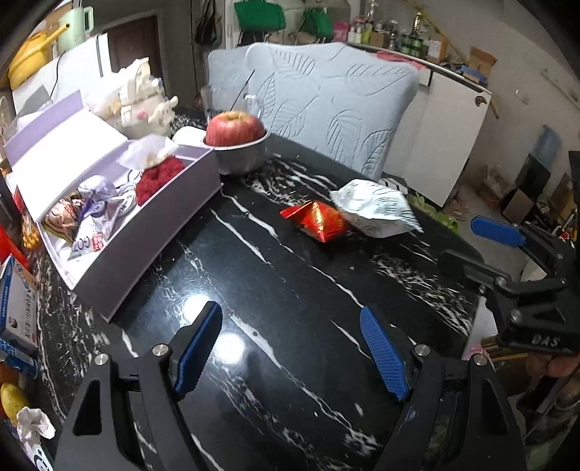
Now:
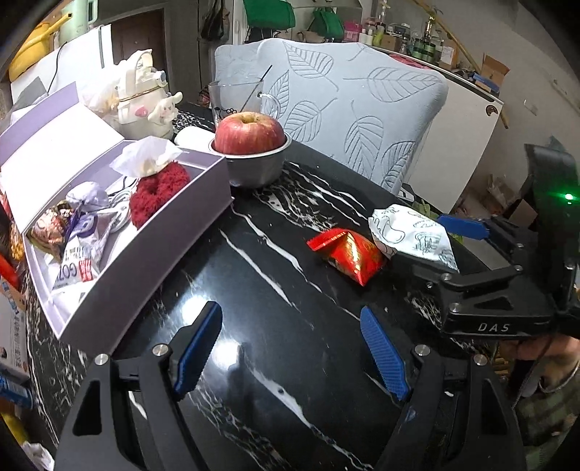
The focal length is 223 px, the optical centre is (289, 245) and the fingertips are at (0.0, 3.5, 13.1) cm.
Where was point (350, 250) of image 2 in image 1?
[314, 215]
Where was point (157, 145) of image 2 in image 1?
[158, 142]
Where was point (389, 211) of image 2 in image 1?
[350, 184]
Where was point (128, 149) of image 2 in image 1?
[134, 145]
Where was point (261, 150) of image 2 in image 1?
[244, 142]
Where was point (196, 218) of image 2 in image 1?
[190, 199]
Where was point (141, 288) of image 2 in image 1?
[144, 256]
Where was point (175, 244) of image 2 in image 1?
[172, 221]
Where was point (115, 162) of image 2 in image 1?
[122, 157]
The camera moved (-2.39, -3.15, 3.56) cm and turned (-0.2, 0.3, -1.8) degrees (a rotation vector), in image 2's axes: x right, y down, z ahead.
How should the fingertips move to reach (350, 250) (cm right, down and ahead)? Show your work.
In image 1: (314, 215)
Lens distortion: small
Without the rotation = (314, 215) rotated by (0.2, -0.3, 1.8) degrees = (314, 215)
Parallax in x = 314 - 350 = -36 px
Pixels from centre = 314 - 289 = 25 px
Depth = (focal length * move right - pixels from centre * move ahead) / parallax = (223 * (-2.39) - 25 * 3.56) / (-36) = (-532.97 - 89) / (-36) = -621.97 / (-36) = 17.3 cm
Right of the camera: about 4.9 cm
Down from the camera: about 0.4 cm
Offset = (right, down, depth) - fingertips = (4.9, 0.4, 17.3) - (0.0, 3.5, 13.1) = (4.9, -3.1, 4.2) cm
Between the fingers? no
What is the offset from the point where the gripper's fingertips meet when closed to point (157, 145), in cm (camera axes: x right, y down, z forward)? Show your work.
In image 1: (158, 142)
Lens distortion: too large to triangulate
Depth: about 18.8 cm
Right of the camera: about -13.8 cm
Down from the camera: about -10.5 cm
Offset = (right, down, depth) - fingertips = (-13.8, -10.5, 18.8) - (0.0, 3.5, 13.1) = (-13.8, -14.0, 5.7) cm
Between the fingers? no
